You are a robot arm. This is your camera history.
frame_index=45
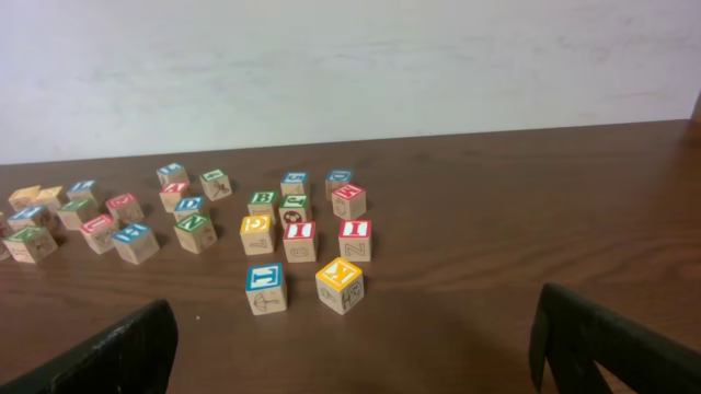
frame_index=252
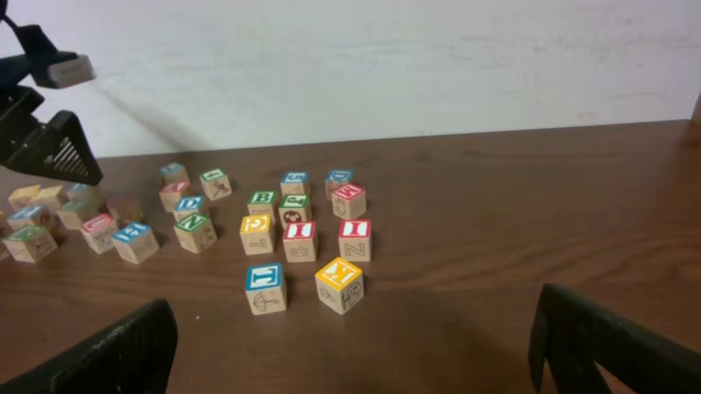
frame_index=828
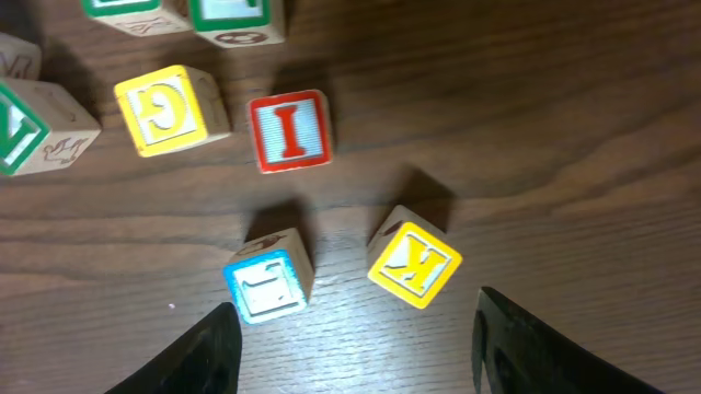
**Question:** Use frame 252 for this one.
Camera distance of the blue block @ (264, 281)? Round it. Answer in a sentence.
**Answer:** From where the picture was taken, the blue block @ (264, 281) is about 12 inches away.

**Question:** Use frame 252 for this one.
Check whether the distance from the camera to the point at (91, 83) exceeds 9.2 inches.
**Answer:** yes

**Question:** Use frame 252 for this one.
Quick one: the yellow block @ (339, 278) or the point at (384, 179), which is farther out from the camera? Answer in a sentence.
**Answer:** Comparing the yellow block @ (339, 278) and the point at (384, 179), the more distant object is the point at (384, 179).

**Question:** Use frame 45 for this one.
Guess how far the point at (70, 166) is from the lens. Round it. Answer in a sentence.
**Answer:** Seen from the camera, the point at (70, 166) lies at a depth of 24 inches.

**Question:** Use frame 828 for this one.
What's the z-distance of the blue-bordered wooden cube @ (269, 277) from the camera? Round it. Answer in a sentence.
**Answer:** The blue-bordered wooden cube @ (269, 277) has a depth from the camera of 6 inches.

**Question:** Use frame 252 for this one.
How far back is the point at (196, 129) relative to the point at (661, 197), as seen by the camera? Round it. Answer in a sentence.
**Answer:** The difference in camera distance, the point at (196, 129) minus the point at (661, 197), is 8 inches.

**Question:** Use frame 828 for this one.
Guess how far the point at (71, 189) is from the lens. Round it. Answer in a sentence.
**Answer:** By my estimate, the point at (71, 189) is 7 inches from the camera.

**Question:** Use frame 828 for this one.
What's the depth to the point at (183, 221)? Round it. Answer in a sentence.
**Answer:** Along the camera's viewing axis, the point at (183, 221) is 7 inches out.

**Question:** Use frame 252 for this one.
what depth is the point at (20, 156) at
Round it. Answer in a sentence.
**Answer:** Seen from the camera, the point at (20, 156) lies at a depth of 12 inches.

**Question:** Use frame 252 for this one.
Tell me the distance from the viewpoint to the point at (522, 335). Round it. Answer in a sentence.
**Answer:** Seen from the camera, the point at (522, 335) lies at a depth of 11 inches.

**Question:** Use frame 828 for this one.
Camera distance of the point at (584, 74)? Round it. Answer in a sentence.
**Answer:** Relative to the camera, the point at (584, 74) sits at a depth of 6 inches.

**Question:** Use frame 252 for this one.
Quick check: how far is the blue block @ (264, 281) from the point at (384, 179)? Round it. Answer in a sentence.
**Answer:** The direct distance between the blue block @ (264, 281) and the point at (384, 179) works out to 10 inches.

